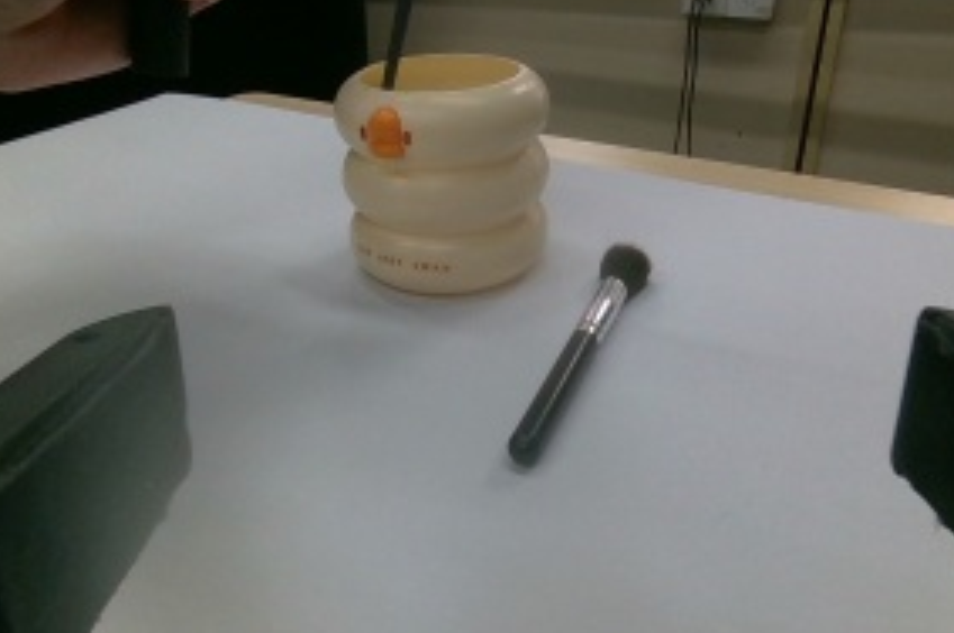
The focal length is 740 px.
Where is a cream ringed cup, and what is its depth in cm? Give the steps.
Position in the image: (443, 183)
Edges: (345, 175), (547, 175)
Span in the image = 547 − 345 = 202 px
Actual span ≈ 9.6 cm
Distance = focal length × actual span ÷ span in the image = 740 × 9.6 ÷ 202 = 35.2 cm
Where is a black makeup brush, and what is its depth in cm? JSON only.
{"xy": [578, 348], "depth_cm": 29.9}
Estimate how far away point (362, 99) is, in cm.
32.7
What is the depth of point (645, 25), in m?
1.528
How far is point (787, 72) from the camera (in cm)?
145.2
